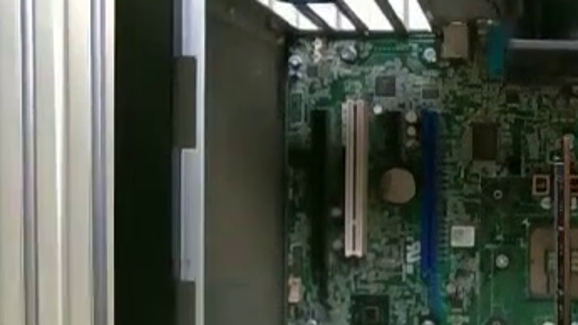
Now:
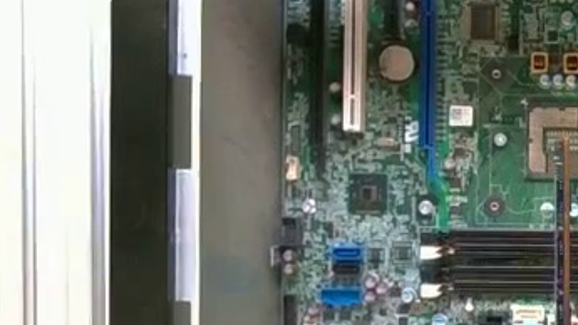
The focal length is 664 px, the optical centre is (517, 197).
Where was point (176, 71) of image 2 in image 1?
[179, 274]
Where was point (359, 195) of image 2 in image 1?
[361, 315]
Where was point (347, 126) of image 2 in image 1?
[349, 252]
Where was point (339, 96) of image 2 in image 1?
[341, 220]
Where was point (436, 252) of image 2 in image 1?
out of view
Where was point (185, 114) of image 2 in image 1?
[188, 316]
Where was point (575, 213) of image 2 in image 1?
out of view
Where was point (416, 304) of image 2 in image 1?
out of view
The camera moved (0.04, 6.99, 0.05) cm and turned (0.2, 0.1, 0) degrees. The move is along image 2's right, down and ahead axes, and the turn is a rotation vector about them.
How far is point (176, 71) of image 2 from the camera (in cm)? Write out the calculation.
In image 1: (179, 274)
Lens distortion: small
Corrected for the turn = (179, 274) rotated by (-0.2, -0.1, 0) degrees = (177, 276)
Shift in y = 276 - 71 = 205 px
Pixels from centre = 276 - 197 = 79 px
Depth = (focal length · move down - pixels from centre · move ahead) / shift = (664 · 6.99 - 79 · 0.05) / 205 = (4641.36 - 3.95) / 205 = 4637.41 / 205 = 22.6 cm
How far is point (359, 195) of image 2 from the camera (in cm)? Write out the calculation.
In image 1: (361, 315)
Lens distortion: small
Corrected for the turn = (361, 315) rotated by (-0.2, -0.1, 0) degrees = (360, 317)
Shift in y = 317 - 195 = 122 px
Pixels from centre = 317 - 197 = 120 px
Depth = (focal length · move down - pixels from centre · move ahead) / shift = (664 · 6.99 - 120 · 0.05) / 122 = (4641.36 - 6) / 122 = 4635.36 / 122 = 38.0 cm
